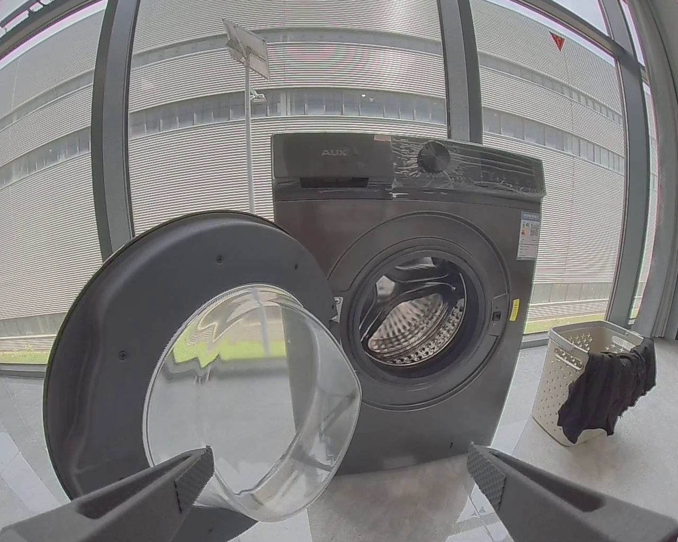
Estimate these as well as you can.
Question: At what distance from the camera does point x=177, y=310 appear? Roughly is fine. Write numbers in words.
Answer: Two hundred twenty-three millimetres

Question: At what distance from the camera does the basket at pixel x=574, y=362 appear? Roughly is fine. Write numbers in words.
Answer: Six hundred thirty-eight millimetres

Question: Distance from camera: which is greater, the machine at pixel x=418, y=289 or point x=125, y=185?
Answer: Point x=125, y=185

Question: Could you work out the distance between the machine at pixel x=418, y=289 and the basket at pixel x=574, y=362? Roughly is fine. Write numbers in words.
Answer: Five hundred seventy-three millimetres

